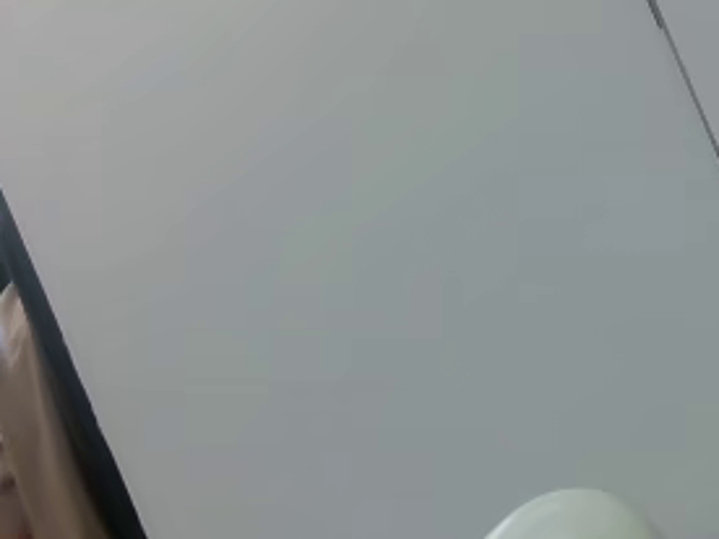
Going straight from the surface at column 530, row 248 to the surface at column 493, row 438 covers 0.12 metres.
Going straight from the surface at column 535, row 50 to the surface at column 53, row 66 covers 0.31 metres.
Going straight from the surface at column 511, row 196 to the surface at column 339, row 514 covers 0.22 metres.
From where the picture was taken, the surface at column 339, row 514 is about 0.97 metres away.
